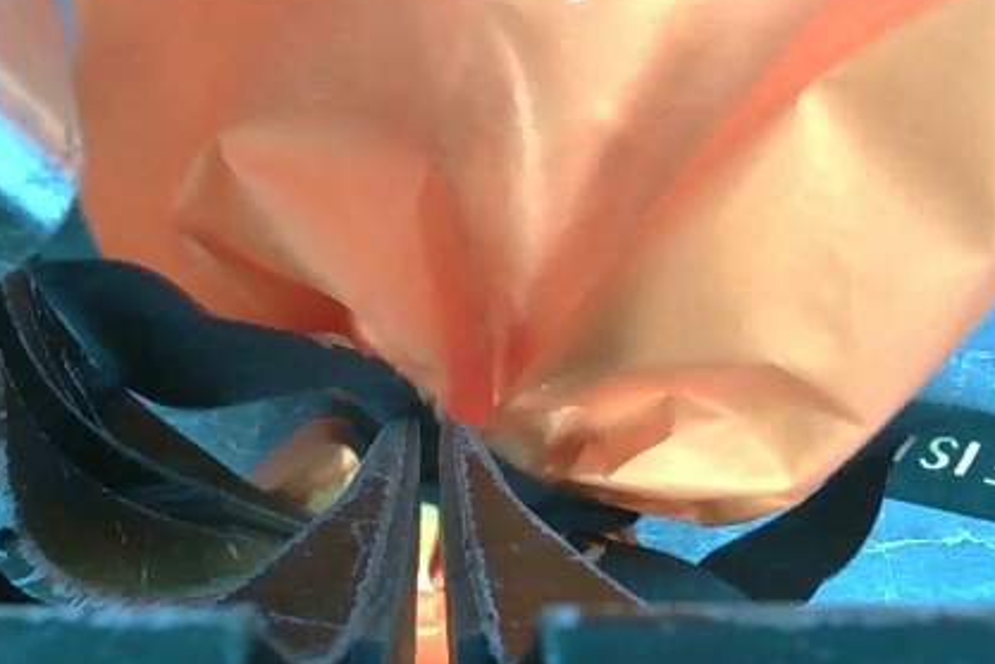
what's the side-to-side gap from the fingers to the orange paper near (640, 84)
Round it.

Probably 3 cm to the right.

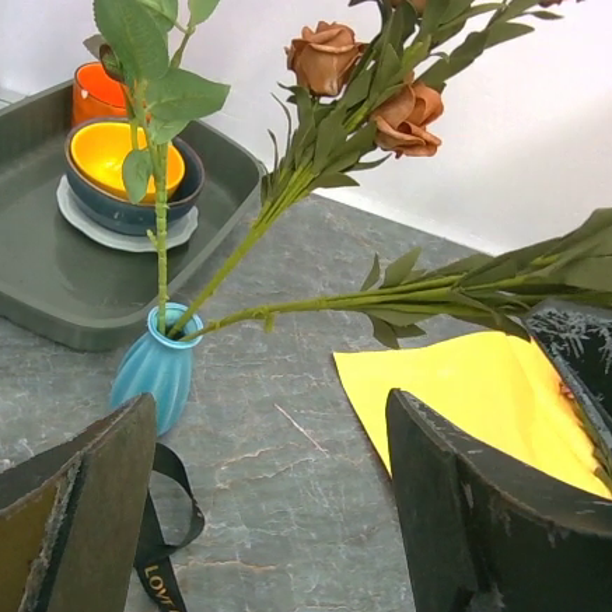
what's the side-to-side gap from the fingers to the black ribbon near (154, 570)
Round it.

Probably 9 cm to the left.

